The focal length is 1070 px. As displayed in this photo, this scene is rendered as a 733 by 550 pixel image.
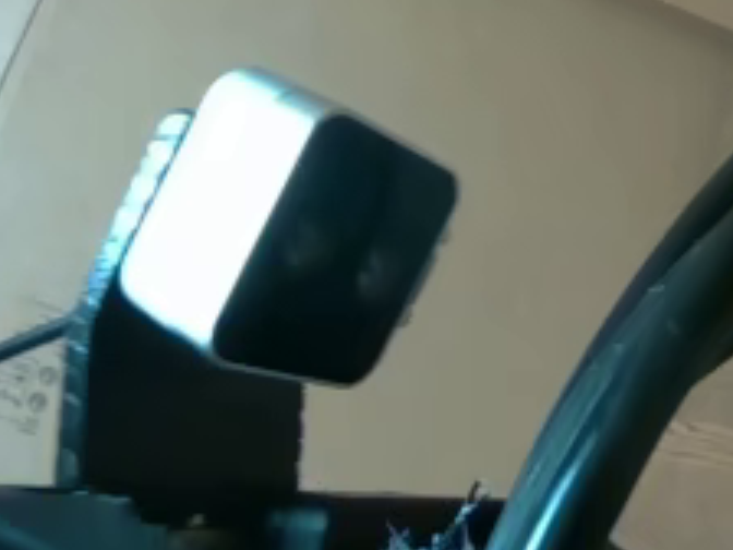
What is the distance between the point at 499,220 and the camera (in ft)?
3.407

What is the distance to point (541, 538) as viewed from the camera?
0.234ft

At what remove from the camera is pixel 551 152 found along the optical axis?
1.047 m

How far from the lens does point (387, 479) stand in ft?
3.314

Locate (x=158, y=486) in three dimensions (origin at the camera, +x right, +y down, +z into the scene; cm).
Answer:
(-3.3, 3.4, 18.1)

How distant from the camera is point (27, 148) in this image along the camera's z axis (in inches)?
40.19

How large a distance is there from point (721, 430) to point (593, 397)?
0.814 metres

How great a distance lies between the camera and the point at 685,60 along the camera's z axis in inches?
41.88

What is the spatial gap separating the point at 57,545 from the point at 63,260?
93.4cm

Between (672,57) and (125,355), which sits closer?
(125,355)

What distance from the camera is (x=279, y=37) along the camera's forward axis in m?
1.041

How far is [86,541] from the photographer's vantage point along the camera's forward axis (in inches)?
4.45

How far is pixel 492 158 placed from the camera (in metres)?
1.042

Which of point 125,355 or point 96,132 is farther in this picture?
point 96,132

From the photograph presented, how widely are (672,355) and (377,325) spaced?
115mm

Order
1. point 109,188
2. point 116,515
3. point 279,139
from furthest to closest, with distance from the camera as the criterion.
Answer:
point 109,188 > point 279,139 > point 116,515

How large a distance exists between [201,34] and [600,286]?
1.506 ft

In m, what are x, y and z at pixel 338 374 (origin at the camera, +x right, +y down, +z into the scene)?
(-0.004, 0.017, 0.182)

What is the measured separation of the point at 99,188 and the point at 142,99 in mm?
92

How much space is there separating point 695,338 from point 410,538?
119 mm

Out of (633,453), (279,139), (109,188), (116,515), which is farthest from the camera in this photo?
(109,188)

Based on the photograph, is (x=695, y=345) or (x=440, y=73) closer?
(x=695, y=345)

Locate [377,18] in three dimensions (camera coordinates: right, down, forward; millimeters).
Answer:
(14, -253, 1043)
